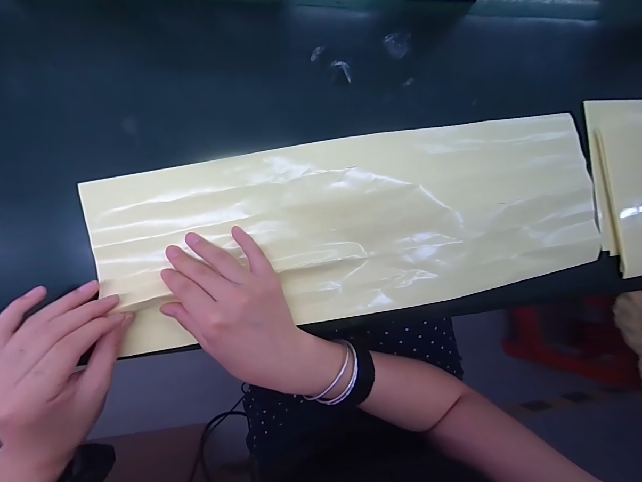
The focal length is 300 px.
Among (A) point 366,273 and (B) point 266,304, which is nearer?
(B) point 266,304

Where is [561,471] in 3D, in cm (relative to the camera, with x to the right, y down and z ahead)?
(17.9, 17.1, 22.1)

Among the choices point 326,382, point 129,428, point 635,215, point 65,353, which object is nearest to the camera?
point 65,353

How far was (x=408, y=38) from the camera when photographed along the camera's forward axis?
29.8 centimetres

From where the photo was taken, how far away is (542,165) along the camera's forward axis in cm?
30.3

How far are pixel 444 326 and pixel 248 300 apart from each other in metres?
0.29

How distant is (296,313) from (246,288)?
2.36 inches

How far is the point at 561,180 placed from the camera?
0.993 ft

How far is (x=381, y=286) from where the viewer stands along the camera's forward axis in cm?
28.1

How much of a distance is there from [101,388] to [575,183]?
1.538 ft

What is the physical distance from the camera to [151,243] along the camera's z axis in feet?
0.83

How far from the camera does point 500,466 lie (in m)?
0.24

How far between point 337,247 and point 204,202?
0.415ft

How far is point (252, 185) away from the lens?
0.27 metres

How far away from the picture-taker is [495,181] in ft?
0.98

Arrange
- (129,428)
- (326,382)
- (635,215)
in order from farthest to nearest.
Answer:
1. (129,428)
2. (635,215)
3. (326,382)

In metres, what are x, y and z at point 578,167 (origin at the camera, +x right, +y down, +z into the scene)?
(0.273, -0.078, 0.316)

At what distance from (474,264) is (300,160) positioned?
0.634 feet

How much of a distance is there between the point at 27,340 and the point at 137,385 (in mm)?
853

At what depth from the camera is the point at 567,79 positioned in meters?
0.35

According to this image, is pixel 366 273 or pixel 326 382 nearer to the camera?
pixel 326 382

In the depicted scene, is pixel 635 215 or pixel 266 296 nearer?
pixel 266 296

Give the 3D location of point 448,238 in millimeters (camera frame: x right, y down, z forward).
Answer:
(120, -3, 280)
